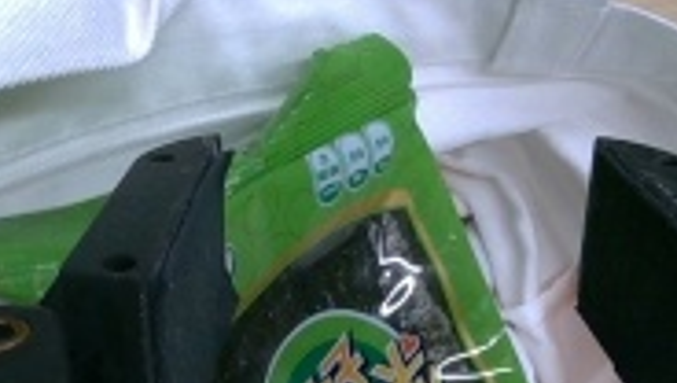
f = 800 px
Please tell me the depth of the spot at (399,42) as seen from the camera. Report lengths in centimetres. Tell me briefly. 20.6 centimetres, roughly.
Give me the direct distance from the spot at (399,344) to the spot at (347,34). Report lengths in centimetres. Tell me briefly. Straight line: 7.6 centimetres.
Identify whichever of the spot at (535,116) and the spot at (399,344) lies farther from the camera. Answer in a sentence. It's the spot at (535,116).
